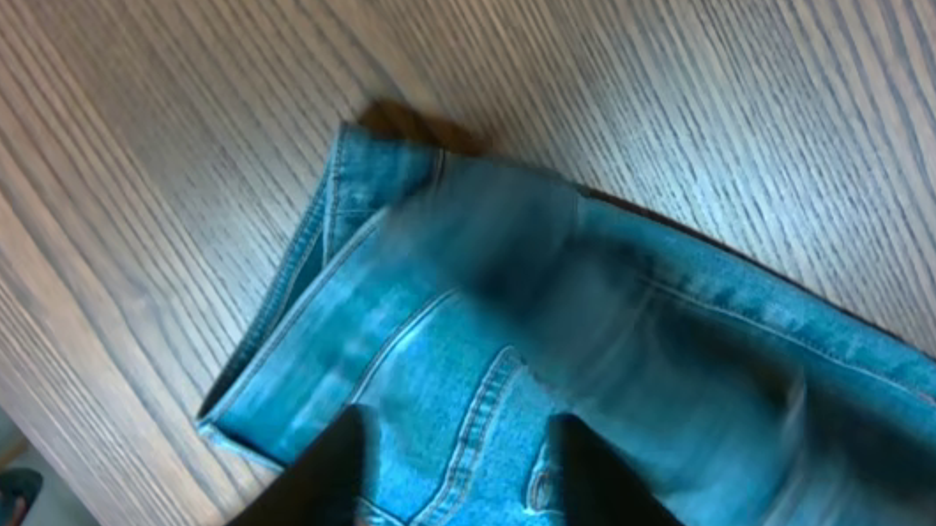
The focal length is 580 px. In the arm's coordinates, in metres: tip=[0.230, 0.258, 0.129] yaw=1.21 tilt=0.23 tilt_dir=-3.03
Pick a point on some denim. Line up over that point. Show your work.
Denim: pixel (486, 302)
Going straight down, the gripper lands at: (498, 243)
Gap right in the image: about -0.004 m
Gap up in the image: about -0.021 m
Image right, in the arm's axes = (cos(yaw), sin(yaw)) = (cos(1.21), sin(1.21)) = (0.353, 0.936)
Image up, in the arm's axes = (-sin(yaw), cos(yaw)) = (-0.936, 0.353)
Move = gap right * image right + gap up * image up = -0.004 * (0.353, 0.936) + (-0.021) * (-0.936, 0.353) = (0.018, -0.011) m
Goal = tip + move = (0.230, 0.258) + (0.018, -0.011) = (0.248, 0.247) m
Length of the move = sqrt(0.018^2 + (-0.011)^2) = 0.021 m
Already lined up (within 0.02 m)? 0.021 >= 0.02, so no
